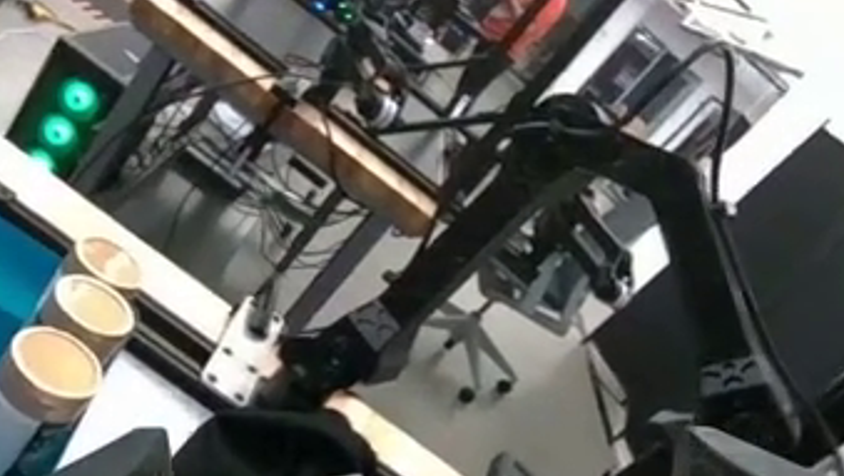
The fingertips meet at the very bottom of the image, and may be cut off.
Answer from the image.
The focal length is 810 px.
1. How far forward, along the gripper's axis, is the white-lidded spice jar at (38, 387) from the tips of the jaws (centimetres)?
33.8
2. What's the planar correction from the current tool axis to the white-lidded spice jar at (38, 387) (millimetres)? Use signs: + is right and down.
-199, 139
